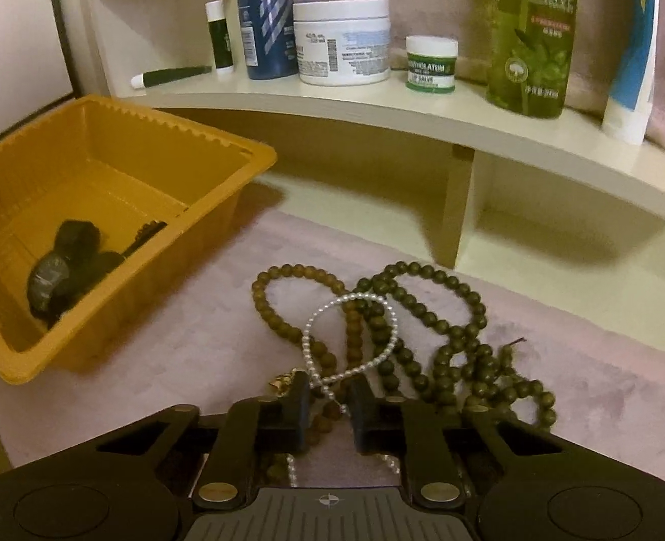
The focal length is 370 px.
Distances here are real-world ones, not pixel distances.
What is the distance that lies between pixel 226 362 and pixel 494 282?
0.165m

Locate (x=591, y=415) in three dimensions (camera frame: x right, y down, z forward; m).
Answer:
(0.128, 0.069, 0.145)

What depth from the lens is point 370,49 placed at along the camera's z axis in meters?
0.205

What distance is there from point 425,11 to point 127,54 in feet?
0.938

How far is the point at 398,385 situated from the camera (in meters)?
0.169

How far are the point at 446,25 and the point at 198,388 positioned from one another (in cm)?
26.2

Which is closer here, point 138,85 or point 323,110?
point 323,110

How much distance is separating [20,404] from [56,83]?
0.473m

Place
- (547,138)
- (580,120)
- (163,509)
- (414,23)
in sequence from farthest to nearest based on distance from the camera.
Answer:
(414,23) → (580,120) → (547,138) → (163,509)

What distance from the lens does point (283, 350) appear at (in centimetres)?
19.0

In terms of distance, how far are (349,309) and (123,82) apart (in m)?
0.323

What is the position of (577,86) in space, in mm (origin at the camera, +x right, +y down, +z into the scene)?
(152, -117, 180)

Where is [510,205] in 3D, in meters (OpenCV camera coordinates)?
(0.139, -0.052, 0.271)

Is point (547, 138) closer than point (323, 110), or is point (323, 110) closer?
point (547, 138)

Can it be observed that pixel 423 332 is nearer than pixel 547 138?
No

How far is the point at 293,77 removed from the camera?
0.821 ft

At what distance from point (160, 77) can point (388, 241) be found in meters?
0.273

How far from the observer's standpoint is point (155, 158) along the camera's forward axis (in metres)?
0.291

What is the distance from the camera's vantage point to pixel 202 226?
221 millimetres

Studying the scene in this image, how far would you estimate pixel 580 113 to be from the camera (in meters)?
0.189

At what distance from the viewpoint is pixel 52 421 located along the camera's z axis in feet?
0.509

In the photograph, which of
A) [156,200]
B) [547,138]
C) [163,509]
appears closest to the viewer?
[163,509]

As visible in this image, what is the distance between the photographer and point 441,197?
0.979ft
